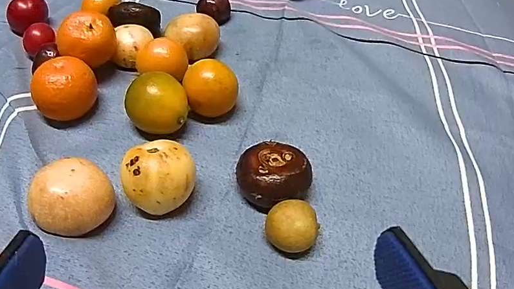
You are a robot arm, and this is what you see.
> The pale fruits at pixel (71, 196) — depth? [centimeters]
17.9 cm.
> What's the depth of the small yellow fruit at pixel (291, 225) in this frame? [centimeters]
18.0 cm.
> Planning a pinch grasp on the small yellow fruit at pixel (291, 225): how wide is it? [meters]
0.027 m.
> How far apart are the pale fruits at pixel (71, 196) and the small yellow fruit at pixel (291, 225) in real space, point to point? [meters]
0.105 m.
